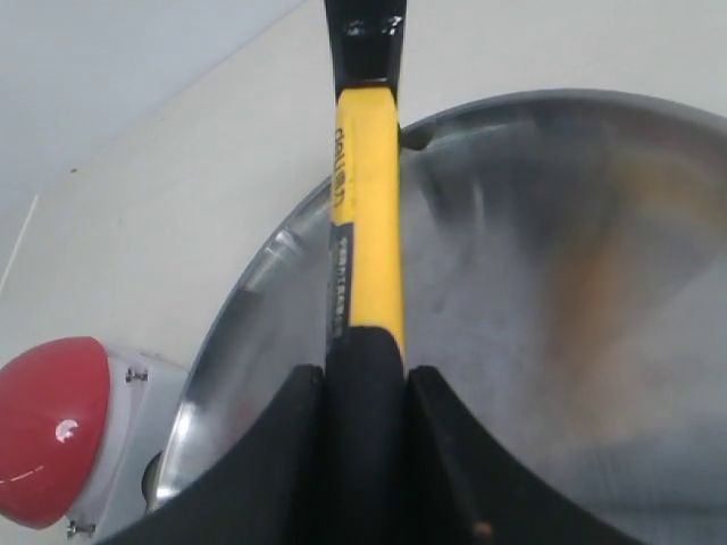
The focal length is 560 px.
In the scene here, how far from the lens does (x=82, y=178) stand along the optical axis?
1.901 ft

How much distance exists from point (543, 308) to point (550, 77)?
0.089 metres

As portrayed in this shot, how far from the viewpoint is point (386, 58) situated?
0.428ft

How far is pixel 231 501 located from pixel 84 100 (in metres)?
0.515

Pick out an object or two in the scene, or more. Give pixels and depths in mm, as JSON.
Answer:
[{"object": "plate", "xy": [545, 261], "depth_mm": 170}, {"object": "hammer", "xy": [366, 217], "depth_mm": 112}]

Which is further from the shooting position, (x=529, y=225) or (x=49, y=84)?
(x=49, y=84)

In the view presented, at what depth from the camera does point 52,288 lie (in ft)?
1.689

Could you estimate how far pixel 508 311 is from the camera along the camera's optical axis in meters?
0.174

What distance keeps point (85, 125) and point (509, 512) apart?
570 millimetres

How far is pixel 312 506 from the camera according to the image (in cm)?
6.8

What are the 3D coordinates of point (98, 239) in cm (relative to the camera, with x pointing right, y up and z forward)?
(-22.3, 0.9, 47.8)

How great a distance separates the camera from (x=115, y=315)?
39.2 centimetres

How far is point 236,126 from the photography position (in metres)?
0.370

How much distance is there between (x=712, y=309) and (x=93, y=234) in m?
0.477

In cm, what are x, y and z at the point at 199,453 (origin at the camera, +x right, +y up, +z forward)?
(-7.0, -8.8, 24.3)

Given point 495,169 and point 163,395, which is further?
point 163,395

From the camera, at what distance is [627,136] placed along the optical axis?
15.4 cm

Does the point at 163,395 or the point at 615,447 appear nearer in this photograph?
the point at 615,447
